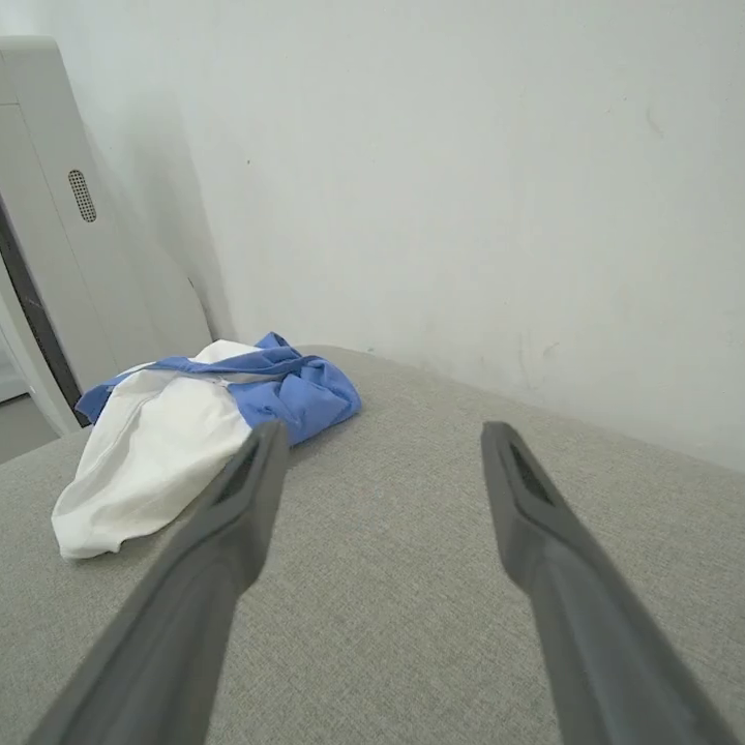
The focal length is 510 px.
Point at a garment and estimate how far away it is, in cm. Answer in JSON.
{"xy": [177, 410], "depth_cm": 39.5}
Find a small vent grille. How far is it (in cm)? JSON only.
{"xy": [76, 174], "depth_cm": 84.5}
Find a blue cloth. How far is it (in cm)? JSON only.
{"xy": [305, 394], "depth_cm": 40.2}
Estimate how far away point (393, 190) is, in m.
0.652
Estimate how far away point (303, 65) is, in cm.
67.9
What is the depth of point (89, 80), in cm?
117.3
